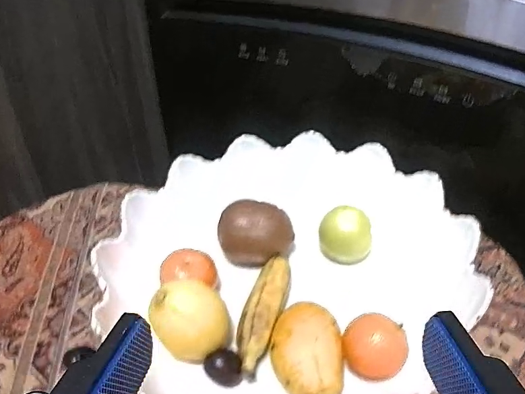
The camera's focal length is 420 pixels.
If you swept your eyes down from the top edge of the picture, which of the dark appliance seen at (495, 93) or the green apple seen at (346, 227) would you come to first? the dark appliance
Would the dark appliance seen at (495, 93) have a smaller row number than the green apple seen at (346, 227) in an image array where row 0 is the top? yes
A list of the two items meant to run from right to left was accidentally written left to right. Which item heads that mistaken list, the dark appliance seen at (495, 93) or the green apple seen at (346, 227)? the green apple
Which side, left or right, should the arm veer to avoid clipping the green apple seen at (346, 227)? left
